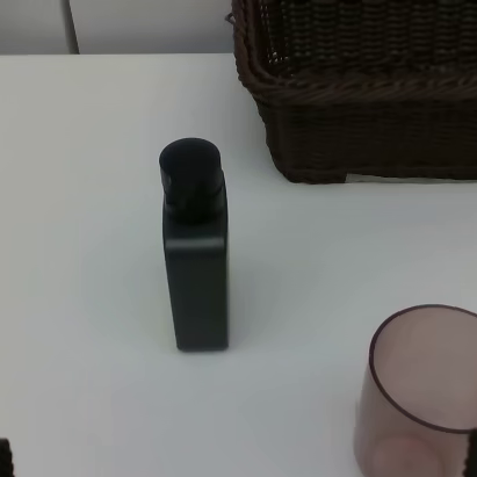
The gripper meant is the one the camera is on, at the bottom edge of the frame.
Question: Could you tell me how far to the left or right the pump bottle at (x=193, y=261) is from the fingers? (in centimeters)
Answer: Around 1.6 cm left.

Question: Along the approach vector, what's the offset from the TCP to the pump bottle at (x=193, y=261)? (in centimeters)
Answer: Around 23.2 cm forward.

